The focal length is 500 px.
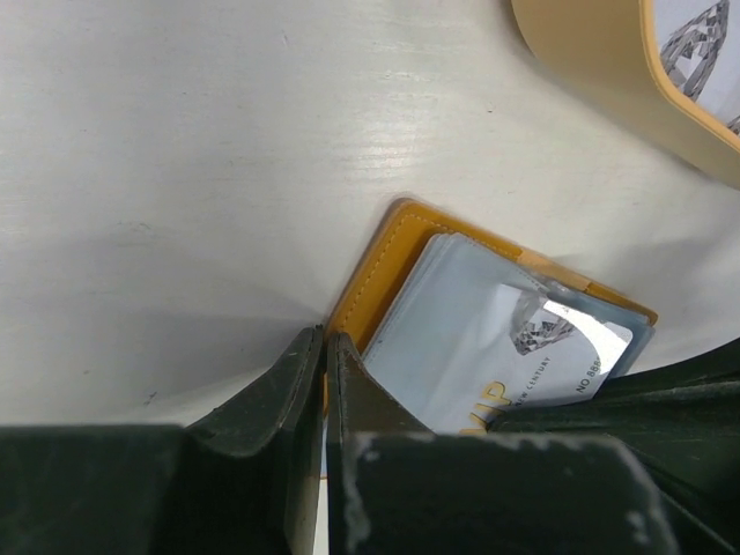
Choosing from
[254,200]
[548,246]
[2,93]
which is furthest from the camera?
[548,246]

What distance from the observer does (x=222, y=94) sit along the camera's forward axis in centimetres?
10.5

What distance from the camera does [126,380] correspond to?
0.126 meters

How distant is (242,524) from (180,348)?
86 millimetres

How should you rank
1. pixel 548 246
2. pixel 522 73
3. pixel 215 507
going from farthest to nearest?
pixel 548 246, pixel 522 73, pixel 215 507

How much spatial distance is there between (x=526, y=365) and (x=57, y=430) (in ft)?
0.538

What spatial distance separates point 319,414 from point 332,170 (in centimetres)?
5.9

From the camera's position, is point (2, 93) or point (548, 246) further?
point (548, 246)

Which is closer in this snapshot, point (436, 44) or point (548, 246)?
point (436, 44)

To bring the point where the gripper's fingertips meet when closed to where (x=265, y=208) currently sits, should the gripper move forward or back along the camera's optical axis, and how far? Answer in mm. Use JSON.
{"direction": "back", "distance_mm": 26}

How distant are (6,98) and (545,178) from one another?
14.5cm

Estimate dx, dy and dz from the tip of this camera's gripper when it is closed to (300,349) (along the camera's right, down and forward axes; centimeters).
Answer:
(-0.5, -0.1, -2.7)

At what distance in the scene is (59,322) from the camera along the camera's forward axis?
11.1 cm

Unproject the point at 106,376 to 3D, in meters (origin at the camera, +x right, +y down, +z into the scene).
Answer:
(-0.067, 0.025, 0.123)

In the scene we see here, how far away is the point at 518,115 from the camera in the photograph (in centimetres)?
14.7

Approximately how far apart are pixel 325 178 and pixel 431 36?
4.2 cm

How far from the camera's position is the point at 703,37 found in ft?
0.419

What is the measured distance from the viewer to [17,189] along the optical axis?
94 millimetres

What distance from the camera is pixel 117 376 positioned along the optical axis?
124 mm

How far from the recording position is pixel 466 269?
15.7 centimetres

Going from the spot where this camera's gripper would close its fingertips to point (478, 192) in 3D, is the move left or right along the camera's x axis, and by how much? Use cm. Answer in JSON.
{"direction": "right", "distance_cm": 4.5}

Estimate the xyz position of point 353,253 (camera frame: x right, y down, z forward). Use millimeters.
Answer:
(-5, -7, 142)

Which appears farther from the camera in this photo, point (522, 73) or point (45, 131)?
point (522, 73)

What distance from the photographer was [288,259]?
13.3 centimetres

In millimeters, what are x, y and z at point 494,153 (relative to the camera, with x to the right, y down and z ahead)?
(36, -37, 149)

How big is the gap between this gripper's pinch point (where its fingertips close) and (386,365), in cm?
2.4
